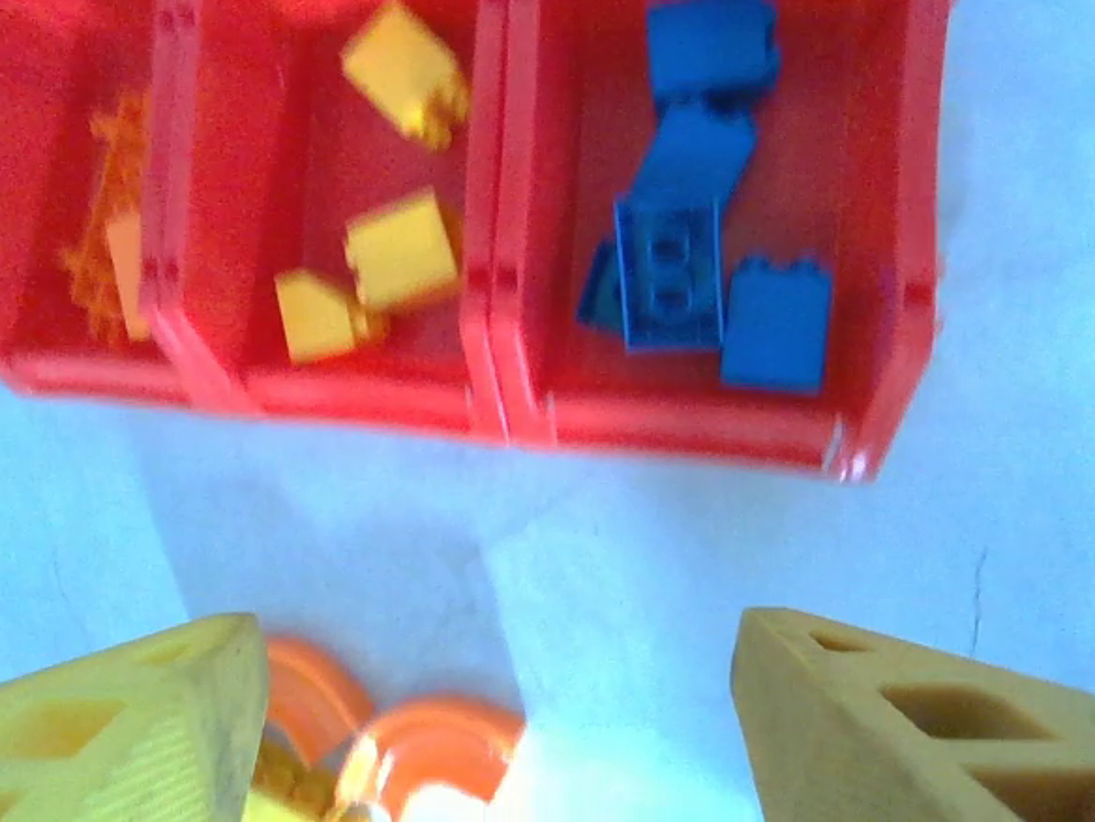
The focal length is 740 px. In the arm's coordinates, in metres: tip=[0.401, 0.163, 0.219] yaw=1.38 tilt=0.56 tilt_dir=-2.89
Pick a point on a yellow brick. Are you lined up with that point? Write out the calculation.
Yellow brick: pixel (327, 325)
Where the gripper would land: (629, 484)
Error right in the image ≈ -0.113 m
Error up in the image ≈ 0.064 m
Image right, in the arm's axes = (cos(yaw), sin(yaw)) = (cos(1.38), sin(1.38)) = (0.190, 0.982)
Image up, in the arm's axes = (-sin(yaw), cos(yaw)) = (-0.982, 0.190)
Move = error right × image right + error up × image up = -0.113 × (0.190, 0.982) + 0.064 × (-0.982, 0.190) = (-0.084, -0.099) m
New position = tip + move = (0.401, 0.163) + (-0.084, -0.099) = (0.317, 0.064) m
Length of the move = √((-0.084)² + (-0.099)²) = 0.130 m
Lined up (within 0.02 m)? 0.130 ≥ 0.02, so no
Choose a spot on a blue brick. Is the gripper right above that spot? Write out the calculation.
Blue brick: pixel (777, 338)
Where the gripper would land: (629, 484)
Error right in the image ≈ 0.052 m
Error up in the image ≈ 0.053 m
Image right, in the arm's axes = (cos(yaw), sin(yaw)) = (cos(1.38), sin(1.38)) = (0.190, 0.982)
Image up, in the arm's axes = (-sin(yaw), cos(yaw)) = (-0.982, 0.190)
Move = error right × image right + error up × image up = 0.052 × (0.190, 0.982) + 0.053 × (-0.982, 0.190) = (-0.042, 0.061) m
New position = tip + move = (0.401, 0.163) + (-0.042, 0.061) = (0.359, 0.224) m
Length of the move = √((-0.042)² + 0.061²) = 0.074 m
Lined up (within 0.02 m)? 0.074 ≥ 0.02, so no
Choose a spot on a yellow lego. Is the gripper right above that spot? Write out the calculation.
Yellow lego: pixel (405, 70)
Where the gripper would land: (629, 484)
Error right in the image ≈ -0.077 m
Error up in the image ≈ 0.158 m
Image right, in the arm's axes = (cos(yaw), sin(yaw)) = (cos(1.38), sin(1.38)) = (0.190, 0.982)
Image up, in the arm's axes = (-sin(yaw), cos(yaw)) = (-0.982, 0.190)
Move = error right × image right + error up × image up = -0.077 × (0.190, 0.982) + 0.158 × (-0.982, 0.190) = (-0.170, -0.046) m
New position = tip + move = (0.401, 0.163) + (-0.170, -0.046) = (0.231, 0.117) m
Length of the move = √((-0.170)² + (-0.046)²) = 0.176 m
Lined up (within 0.02 m)? 0.176 ≥ 0.02, so no
